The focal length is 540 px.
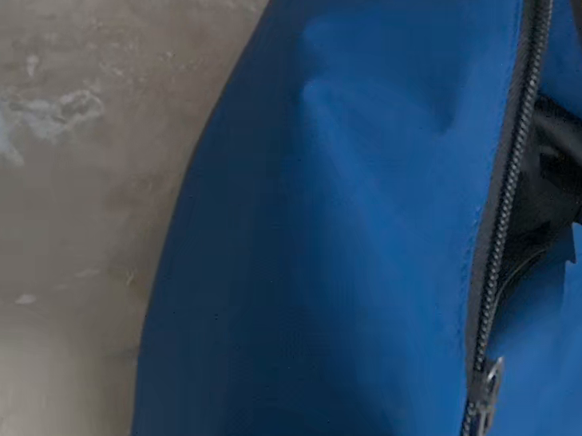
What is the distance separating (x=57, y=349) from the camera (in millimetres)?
245

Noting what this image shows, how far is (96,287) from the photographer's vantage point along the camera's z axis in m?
0.256

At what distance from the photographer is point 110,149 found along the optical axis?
272 mm

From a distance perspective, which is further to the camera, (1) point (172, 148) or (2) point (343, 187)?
(1) point (172, 148)

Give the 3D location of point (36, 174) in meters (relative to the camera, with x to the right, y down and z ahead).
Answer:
(-0.100, -0.016, 0.258)

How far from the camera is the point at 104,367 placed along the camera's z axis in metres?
0.249

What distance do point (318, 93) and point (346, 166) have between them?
18mm

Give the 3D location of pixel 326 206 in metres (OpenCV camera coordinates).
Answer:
(0.007, -0.002, 0.101)

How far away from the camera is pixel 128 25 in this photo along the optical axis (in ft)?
0.951

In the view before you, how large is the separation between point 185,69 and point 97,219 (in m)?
0.084

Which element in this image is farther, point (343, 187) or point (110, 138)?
point (110, 138)

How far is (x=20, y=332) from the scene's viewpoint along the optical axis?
24.2 cm

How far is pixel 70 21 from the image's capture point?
0.918ft

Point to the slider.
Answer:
(486, 394)

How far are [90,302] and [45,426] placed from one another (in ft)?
0.157

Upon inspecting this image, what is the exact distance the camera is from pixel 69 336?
0.247 meters

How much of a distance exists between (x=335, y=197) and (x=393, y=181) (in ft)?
0.044
